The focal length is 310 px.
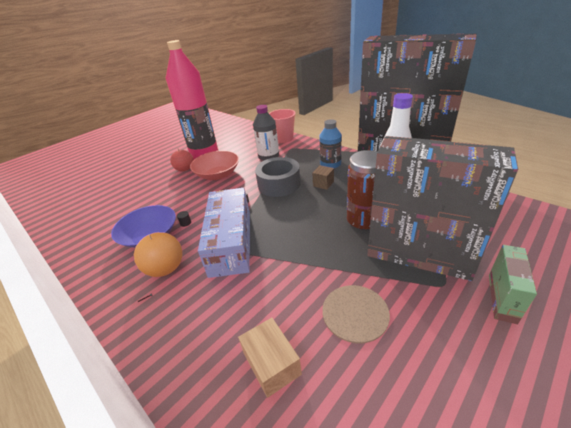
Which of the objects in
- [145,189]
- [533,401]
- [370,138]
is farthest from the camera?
[145,189]

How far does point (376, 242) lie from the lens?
540 mm

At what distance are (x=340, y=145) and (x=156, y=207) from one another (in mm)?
467

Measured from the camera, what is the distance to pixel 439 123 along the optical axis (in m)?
0.65

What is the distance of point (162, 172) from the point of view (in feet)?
2.95

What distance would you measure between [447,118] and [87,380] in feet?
2.28

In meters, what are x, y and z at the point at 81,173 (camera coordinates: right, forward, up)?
(-0.616, 0.944, 0.121)

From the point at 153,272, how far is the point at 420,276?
45.2 centimetres

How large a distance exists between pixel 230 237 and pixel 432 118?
475 millimetres

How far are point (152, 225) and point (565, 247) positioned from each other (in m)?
0.80

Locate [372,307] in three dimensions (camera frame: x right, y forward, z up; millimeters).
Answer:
(133, 479, -144)

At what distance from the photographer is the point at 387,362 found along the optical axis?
0.42 m

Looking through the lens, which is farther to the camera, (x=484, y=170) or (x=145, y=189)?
(x=145, y=189)

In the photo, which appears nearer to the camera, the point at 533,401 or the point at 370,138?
the point at 533,401

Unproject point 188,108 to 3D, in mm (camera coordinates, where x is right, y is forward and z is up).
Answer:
(-257, 832, 281)

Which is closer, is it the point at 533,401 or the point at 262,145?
the point at 533,401

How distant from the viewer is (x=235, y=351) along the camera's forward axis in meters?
0.45

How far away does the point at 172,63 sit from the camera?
78.3 cm

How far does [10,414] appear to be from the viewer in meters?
1.13

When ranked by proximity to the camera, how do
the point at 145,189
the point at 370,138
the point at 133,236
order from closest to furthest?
the point at 133,236 → the point at 370,138 → the point at 145,189

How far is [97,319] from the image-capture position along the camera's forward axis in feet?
1.69

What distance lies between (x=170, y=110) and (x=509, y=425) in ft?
4.63

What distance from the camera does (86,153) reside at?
1058 millimetres
